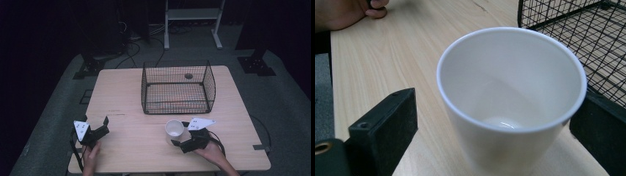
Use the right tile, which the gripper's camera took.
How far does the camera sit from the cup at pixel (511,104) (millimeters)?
157 mm.
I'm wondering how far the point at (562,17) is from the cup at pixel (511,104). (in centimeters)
23.4 cm.
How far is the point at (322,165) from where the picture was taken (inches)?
2.0 in.
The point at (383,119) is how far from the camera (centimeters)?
6.8 cm.
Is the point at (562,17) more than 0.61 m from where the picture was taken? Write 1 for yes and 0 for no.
0
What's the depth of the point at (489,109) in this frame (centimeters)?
16.3 cm.
